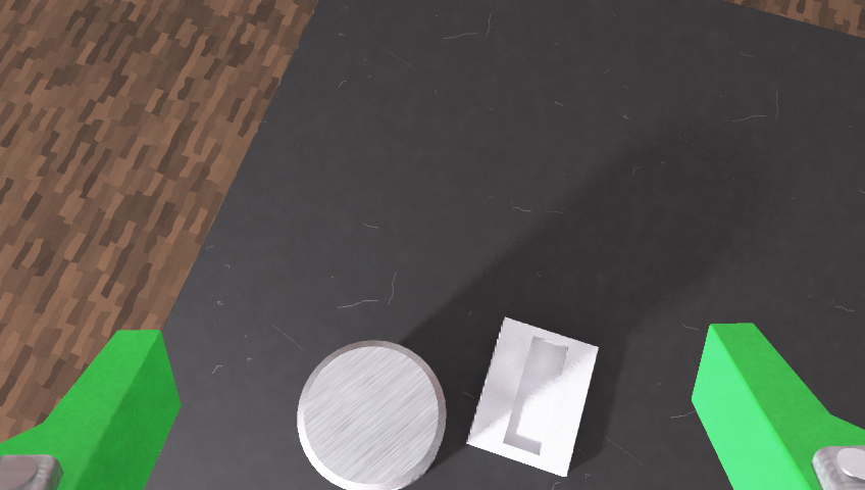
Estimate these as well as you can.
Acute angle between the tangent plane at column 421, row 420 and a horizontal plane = 0 degrees
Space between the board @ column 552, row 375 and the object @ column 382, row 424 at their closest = 1.6 cm
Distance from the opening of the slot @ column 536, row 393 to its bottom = 0.6 cm
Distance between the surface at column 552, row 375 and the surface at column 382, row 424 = 15.0 cm
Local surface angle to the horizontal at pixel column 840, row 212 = 0 degrees
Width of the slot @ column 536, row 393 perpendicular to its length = 2.4 cm
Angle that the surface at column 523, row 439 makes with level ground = 0 degrees
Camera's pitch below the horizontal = 70 degrees
